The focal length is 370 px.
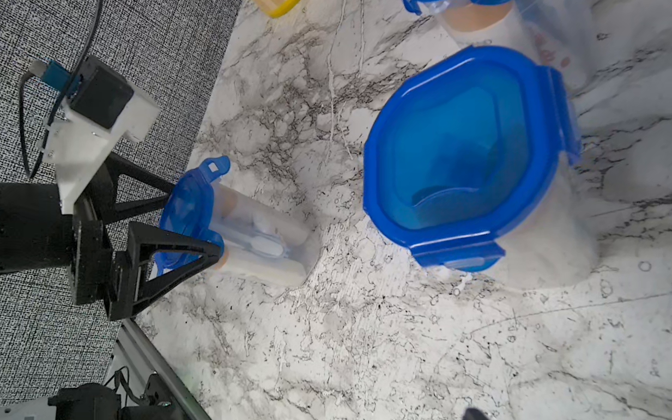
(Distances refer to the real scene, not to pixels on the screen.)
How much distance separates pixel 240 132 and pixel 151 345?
0.378 m

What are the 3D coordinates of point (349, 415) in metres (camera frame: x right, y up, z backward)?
(0.011, -0.169, -0.316)

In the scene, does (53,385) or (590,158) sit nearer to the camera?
(590,158)

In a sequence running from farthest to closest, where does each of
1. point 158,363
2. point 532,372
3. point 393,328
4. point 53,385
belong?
point 53,385 → point 158,363 → point 393,328 → point 532,372

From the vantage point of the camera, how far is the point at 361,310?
0.344 meters

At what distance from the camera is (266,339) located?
420 mm

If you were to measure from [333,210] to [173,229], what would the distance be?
0.170 m

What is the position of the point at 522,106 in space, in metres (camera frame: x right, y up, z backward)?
(0.070, 0.036, -0.142)

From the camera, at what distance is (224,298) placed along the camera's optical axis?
0.505 m

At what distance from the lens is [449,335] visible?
280 mm

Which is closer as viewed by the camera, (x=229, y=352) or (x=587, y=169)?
(x=587, y=169)

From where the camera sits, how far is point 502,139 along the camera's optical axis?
0.145 metres

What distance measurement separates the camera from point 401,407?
0.945 ft

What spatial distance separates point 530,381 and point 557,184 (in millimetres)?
155

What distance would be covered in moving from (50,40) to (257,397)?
0.650 meters

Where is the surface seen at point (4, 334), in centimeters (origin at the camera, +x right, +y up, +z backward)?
(-58.0, -20.4, -60.8)

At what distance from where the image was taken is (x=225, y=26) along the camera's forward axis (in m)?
0.830

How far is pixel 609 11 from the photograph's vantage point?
276 millimetres

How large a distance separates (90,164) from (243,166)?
0.350 m

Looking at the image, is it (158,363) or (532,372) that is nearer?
(532,372)

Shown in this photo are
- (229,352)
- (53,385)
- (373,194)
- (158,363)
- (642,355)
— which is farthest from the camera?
(53,385)

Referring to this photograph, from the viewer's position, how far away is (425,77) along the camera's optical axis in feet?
0.583

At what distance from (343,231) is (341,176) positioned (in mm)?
63
